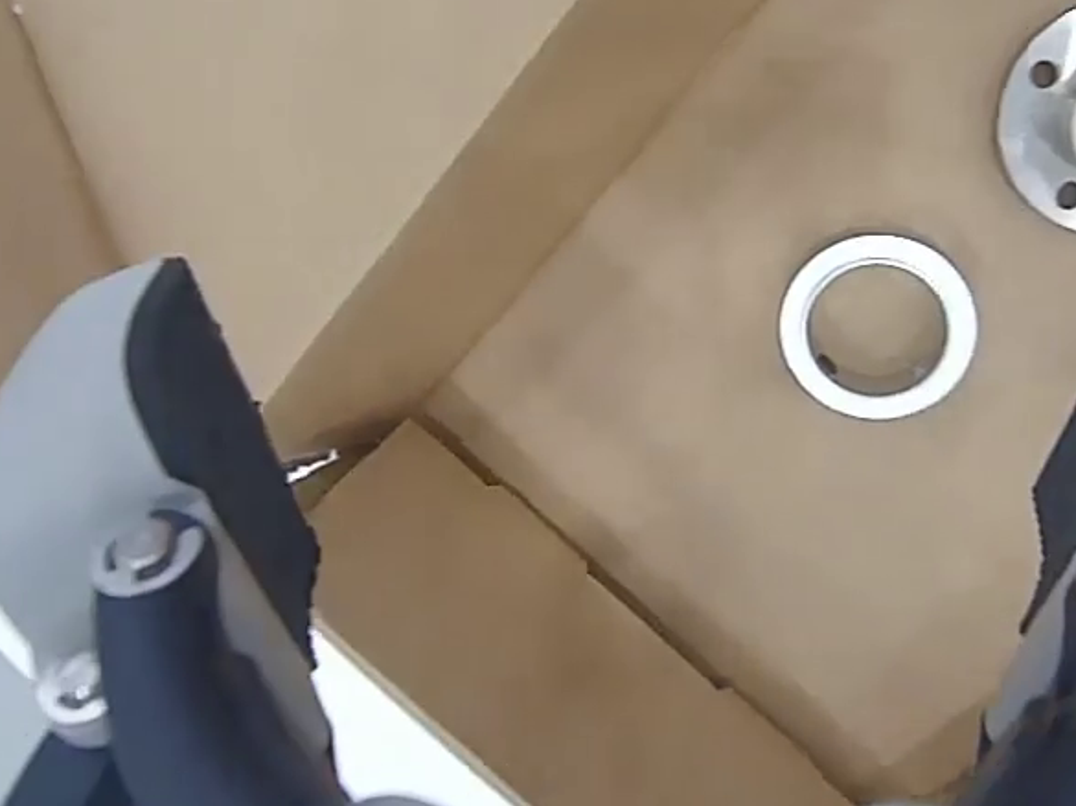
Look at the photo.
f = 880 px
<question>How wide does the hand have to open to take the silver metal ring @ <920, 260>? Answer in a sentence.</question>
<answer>The estimated width of the silver metal ring @ <920, 260> is 2.0 inches.</answer>
